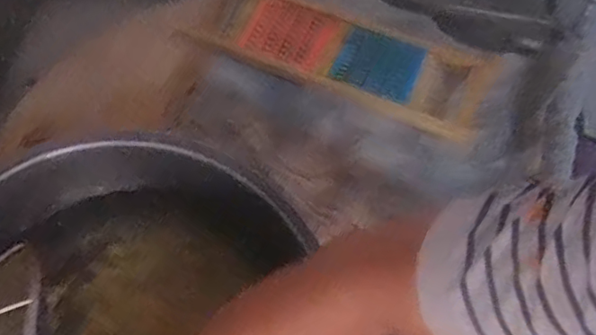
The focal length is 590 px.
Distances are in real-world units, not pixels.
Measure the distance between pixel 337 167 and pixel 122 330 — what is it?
0.27 meters

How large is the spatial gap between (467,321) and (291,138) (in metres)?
0.34

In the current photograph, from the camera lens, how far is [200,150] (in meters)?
0.51

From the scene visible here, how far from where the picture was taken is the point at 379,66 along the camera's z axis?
638 millimetres

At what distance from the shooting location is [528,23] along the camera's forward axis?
25.99 inches

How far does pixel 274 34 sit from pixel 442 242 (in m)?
0.38

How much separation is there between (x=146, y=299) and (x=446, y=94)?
1.239 ft

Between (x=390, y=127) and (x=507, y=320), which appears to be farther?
(x=390, y=127)

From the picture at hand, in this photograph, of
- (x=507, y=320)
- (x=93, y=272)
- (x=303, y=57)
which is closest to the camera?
(x=507, y=320)

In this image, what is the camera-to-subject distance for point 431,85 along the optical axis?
64.3 centimetres

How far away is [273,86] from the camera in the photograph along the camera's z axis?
0.64 meters

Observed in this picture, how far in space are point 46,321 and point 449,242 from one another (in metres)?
0.42

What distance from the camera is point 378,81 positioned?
0.63 metres

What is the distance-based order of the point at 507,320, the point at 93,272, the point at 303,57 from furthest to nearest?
the point at 303,57, the point at 93,272, the point at 507,320

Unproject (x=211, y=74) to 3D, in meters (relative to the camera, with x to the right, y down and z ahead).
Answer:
(-0.096, -0.104, 0.645)

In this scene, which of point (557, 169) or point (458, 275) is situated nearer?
point (458, 275)

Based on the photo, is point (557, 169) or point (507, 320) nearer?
point (507, 320)

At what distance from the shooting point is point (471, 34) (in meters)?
0.69

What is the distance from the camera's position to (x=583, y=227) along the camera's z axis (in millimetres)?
272

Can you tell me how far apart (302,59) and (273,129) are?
8.4cm

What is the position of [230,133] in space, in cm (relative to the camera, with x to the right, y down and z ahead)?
(-7.1, -3.6, 61.3)

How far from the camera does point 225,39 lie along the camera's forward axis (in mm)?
641

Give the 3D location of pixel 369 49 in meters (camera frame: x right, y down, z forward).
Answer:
(0.078, -0.129, 0.644)
